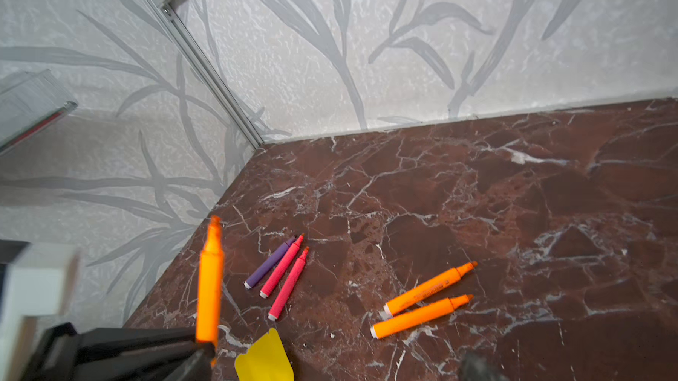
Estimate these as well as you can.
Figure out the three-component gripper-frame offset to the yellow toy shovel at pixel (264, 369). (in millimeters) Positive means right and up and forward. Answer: (-86, -232, +155)
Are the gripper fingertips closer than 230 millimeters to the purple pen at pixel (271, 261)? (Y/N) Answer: N
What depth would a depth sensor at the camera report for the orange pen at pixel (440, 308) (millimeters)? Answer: 292
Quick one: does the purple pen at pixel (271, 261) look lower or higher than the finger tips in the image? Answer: higher
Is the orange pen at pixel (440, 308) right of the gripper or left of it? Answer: right
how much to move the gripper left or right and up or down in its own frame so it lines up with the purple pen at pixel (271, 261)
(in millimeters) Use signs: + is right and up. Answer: (-102, -184)
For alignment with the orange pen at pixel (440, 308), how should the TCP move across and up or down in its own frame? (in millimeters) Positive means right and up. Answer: (+128, -132)
